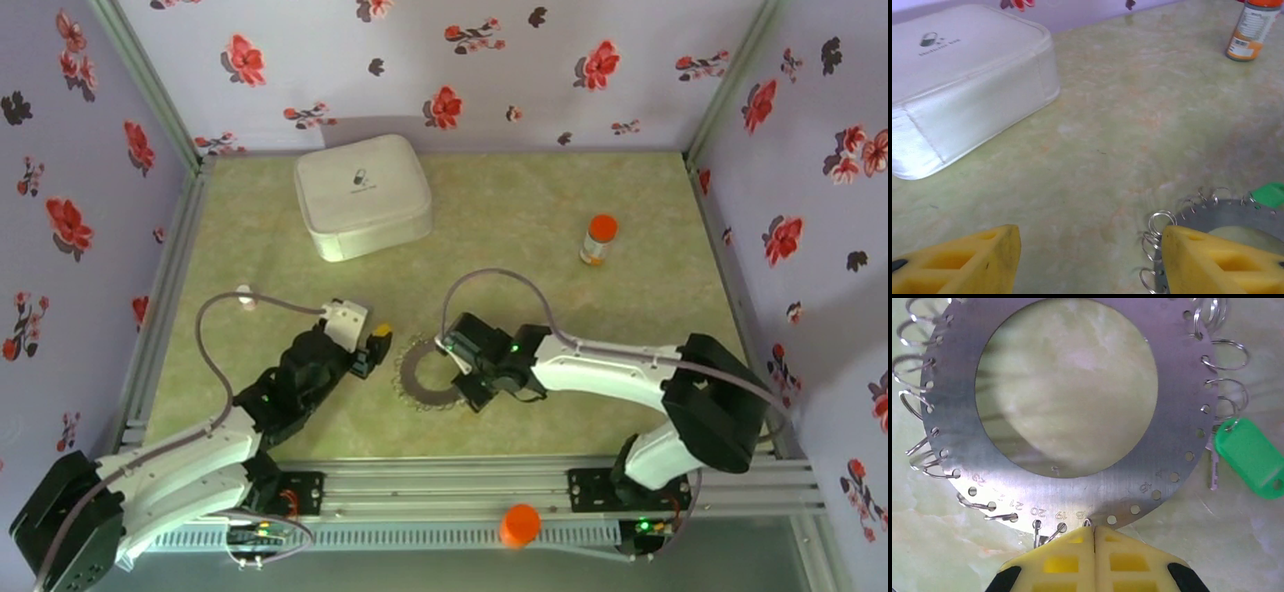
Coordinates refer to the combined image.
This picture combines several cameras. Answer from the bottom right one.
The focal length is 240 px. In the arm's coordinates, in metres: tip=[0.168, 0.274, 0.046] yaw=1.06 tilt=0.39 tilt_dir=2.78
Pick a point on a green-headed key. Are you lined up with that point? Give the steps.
Green-headed key: pixel (1250, 458)
Spot straight below the gripper: (1097, 514)
Gap right in the image ~ 0.077 m
Gap up in the image ~ 0.027 m
Image right, in the arm's axes = (cos(yaw), sin(yaw)) = (cos(1.06), sin(1.06)) = (0.489, 0.872)
Image up, in the arm's axes = (-sin(yaw), cos(yaw)) = (-0.872, 0.489)
Move = gap right * image right + gap up * image up = 0.077 * (0.489, 0.872) + 0.027 * (-0.872, 0.489) = (0.014, 0.080) m
New position = tip + move = (0.168, 0.274) + (0.014, 0.080) = (0.182, 0.354) m
Distance to move = sqrt(0.014**2 + 0.080**2) = 0.081 m
Lined up (within 0.02 m)? 0.081 >= 0.02, so no
